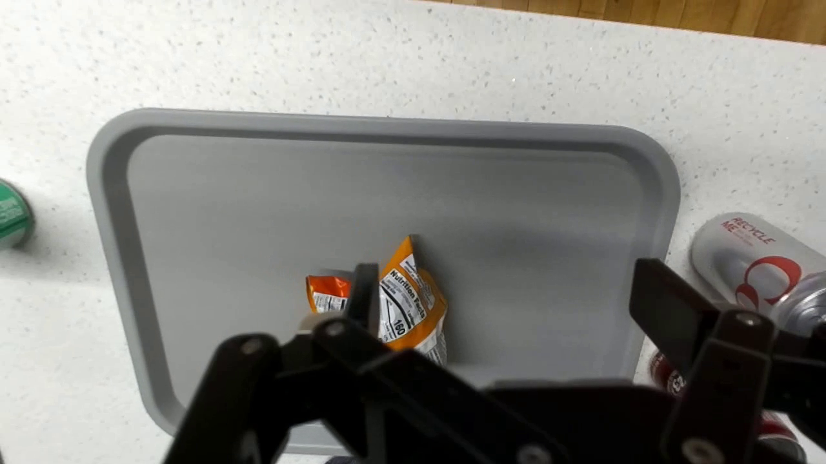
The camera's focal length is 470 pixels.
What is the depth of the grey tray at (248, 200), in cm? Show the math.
True size ≈ 42.1 cm
Opposite edges: (112, 276), (677, 208)
Apparent size = sqrt((677 - 112)^2 + (276 - 208)^2) = 569 px
Depth = focal length * true size / apparent size = 470 * 42.1 / 569 = 34.8 cm
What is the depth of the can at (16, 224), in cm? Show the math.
True size ≈ 4.2 cm
Opposite edges: (16, 190), (16, 245)
Apparent size = 245 - 190 = 55 px
Depth = focal length * true size / apparent size = 470 * 4.2 / 55 = 35.9 cm
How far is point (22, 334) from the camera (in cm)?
40.6
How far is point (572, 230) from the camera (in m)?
0.353
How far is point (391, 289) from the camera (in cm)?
32.4
